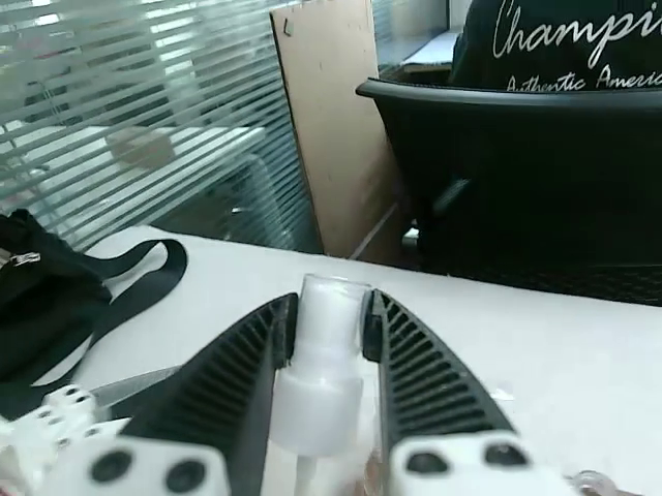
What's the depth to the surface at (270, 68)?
1.153 meters

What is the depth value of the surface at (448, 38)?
1.831 meters

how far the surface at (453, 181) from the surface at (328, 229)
0.697 meters

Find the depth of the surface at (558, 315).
0.456 meters

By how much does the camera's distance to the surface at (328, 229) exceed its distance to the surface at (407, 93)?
0.770 meters

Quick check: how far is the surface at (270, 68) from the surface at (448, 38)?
0.976 meters

